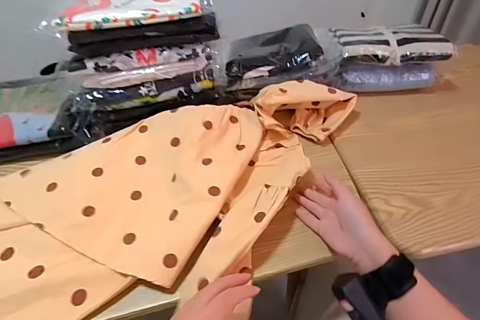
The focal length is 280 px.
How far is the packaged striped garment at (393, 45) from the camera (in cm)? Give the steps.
Edges: (341, 49), (453, 44)
True size ~ 26.1 cm
Size in pixels = sqrt((453 - 341)**2 + (49 - 44)**2) = 112 px
Distance = focal length * true size / size in pixels = 280 * 26.1 / 112 = 65.2 cm
